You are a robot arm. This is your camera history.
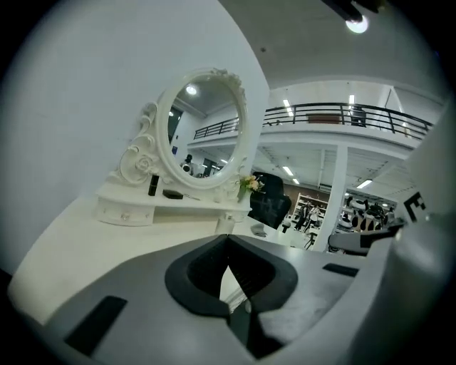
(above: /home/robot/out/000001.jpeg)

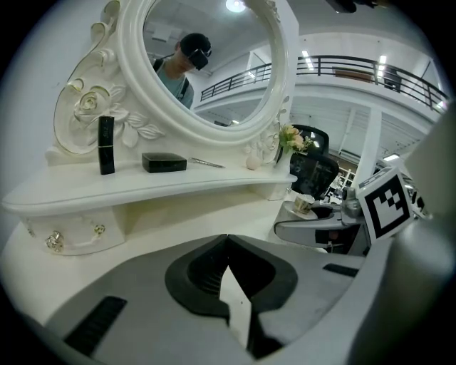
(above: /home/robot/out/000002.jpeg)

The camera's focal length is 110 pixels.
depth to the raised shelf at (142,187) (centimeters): 10.1
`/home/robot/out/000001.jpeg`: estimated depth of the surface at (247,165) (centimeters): 77.6
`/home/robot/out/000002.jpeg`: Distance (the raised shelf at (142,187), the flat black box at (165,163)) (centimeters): 5.7
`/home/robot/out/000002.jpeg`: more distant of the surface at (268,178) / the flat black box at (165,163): surface at (268,178)
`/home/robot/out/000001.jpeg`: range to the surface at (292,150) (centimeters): 290.7
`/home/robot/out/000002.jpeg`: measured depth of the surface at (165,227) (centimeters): 16.4
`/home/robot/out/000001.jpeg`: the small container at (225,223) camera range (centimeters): 38.3
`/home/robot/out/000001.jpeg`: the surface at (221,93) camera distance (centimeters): 52.4
